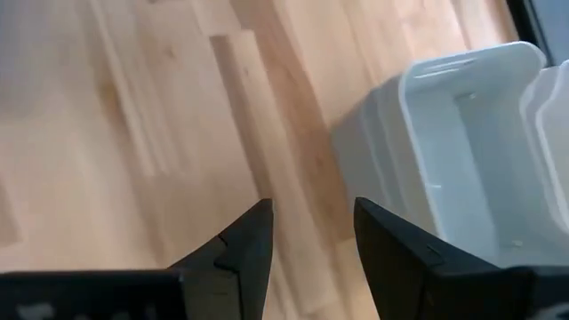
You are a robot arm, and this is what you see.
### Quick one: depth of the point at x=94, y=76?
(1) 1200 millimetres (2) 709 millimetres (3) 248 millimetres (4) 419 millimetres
3

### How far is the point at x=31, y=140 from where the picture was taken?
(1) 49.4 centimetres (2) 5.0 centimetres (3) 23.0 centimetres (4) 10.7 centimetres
3

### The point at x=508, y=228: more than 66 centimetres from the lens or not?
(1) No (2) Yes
1

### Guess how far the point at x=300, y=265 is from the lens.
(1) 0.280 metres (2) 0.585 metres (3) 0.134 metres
1

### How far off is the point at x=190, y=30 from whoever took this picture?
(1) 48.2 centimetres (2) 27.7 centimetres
2

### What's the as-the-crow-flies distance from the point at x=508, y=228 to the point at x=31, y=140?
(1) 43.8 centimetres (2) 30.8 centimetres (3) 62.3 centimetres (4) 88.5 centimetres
1

